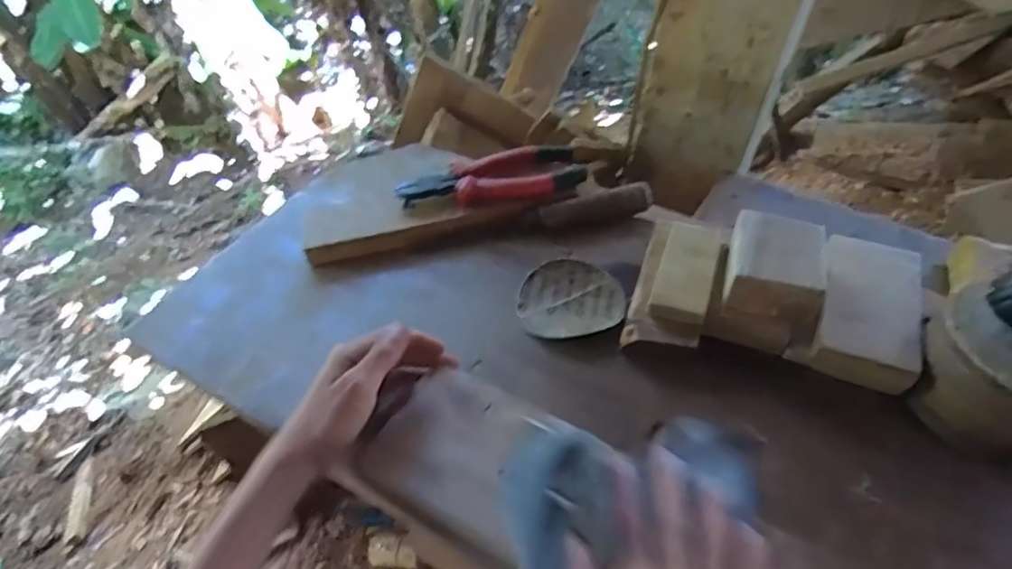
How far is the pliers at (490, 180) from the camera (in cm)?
56.3
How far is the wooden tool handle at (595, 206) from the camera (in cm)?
54.8
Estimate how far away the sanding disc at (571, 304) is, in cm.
49.0
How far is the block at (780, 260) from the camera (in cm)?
43.4
